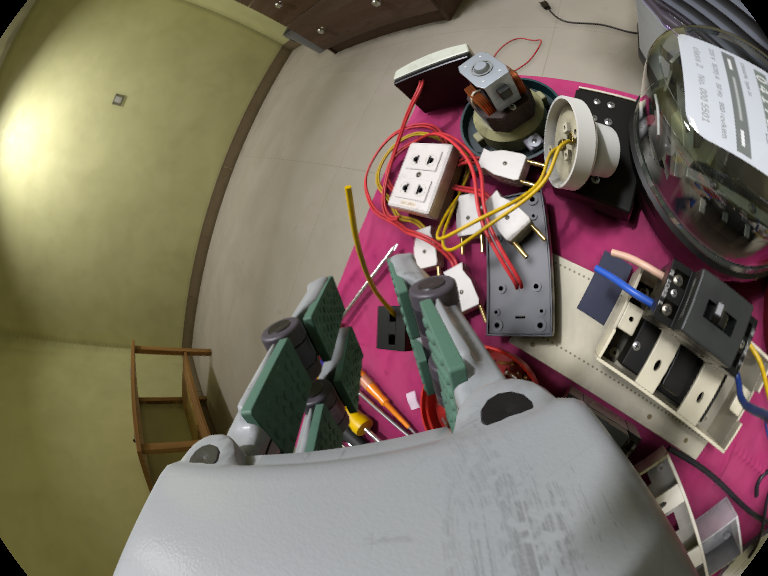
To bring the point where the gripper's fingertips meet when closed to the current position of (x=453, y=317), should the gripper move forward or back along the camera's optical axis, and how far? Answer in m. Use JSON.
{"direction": "back", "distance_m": 0.054}

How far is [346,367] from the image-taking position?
0.378 ft

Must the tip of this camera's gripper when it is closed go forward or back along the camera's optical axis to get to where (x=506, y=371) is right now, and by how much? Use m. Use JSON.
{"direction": "forward", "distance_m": 0.069}

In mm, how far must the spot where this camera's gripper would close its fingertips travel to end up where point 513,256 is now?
131

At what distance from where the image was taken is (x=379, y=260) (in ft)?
1.03

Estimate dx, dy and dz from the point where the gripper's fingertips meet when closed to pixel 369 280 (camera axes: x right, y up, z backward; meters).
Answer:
(-0.004, 0.023, -0.033)

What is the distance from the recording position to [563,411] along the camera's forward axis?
0.096 ft

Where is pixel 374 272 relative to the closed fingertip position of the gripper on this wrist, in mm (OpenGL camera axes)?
(-6, 35, -173)

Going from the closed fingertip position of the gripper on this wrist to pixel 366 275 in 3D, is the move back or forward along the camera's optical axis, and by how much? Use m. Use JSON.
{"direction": "forward", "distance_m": 0.029}

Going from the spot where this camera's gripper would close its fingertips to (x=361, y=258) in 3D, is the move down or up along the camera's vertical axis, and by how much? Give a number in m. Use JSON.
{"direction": "up", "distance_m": 0.034}

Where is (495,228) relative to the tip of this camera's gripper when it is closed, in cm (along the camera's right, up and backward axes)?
(9.5, 6.6, -8.0)

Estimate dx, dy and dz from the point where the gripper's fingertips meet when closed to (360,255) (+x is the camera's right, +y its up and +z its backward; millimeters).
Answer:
(-8, 35, -16)

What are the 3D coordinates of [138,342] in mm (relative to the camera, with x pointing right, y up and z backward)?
(-2321, -515, -1847)

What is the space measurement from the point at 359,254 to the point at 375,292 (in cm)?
3.6

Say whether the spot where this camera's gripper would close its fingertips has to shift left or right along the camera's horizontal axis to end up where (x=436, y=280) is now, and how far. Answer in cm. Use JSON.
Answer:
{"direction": "right", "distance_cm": 2.1}

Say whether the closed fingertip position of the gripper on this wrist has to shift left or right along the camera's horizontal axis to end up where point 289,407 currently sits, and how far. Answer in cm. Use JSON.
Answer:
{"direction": "left", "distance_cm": 2.2}

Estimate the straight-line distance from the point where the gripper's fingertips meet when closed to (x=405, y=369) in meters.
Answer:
0.16

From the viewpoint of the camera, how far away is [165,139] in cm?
142.2
